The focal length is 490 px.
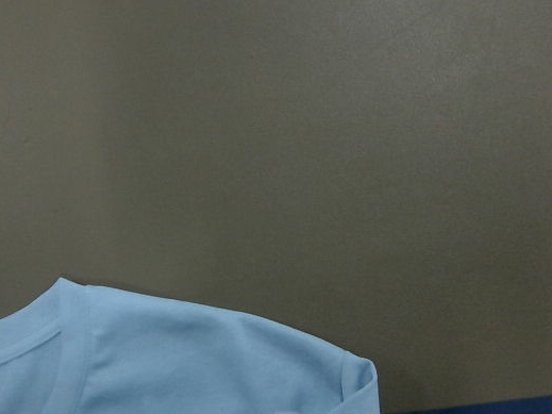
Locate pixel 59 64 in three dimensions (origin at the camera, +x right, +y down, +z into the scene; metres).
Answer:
(-0.137, -0.090, 0.305)

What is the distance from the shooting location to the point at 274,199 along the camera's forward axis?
0.265 m

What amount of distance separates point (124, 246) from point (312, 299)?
0.111 metres

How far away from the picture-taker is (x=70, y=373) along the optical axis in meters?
0.274

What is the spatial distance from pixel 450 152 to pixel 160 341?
0.181 m

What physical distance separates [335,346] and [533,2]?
0.657ft

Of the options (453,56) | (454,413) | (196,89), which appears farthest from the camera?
(196,89)

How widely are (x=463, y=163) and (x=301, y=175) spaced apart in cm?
8.1

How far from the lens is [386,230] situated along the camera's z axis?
9.89 inches

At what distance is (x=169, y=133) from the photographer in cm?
28.3

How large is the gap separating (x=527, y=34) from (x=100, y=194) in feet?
0.809

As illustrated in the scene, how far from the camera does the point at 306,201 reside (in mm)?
261

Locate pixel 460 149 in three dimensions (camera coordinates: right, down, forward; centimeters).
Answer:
(9.2, -2.9, 24.9)

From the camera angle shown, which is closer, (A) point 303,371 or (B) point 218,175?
(A) point 303,371

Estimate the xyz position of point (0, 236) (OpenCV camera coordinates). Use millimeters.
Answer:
(-169, 18, 298)

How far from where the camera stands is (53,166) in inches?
11.67

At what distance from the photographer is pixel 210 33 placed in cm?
28.5

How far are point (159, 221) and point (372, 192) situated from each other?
0.119 m

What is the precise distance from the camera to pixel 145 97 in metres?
0.289

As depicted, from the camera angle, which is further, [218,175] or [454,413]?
[218,175]

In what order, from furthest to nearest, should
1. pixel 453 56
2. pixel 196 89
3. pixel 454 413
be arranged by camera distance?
pixel 196 89, pixel 453 56, pixel 454 413

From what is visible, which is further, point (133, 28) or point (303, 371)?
point (133, 28)

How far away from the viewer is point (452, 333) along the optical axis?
0.784ft
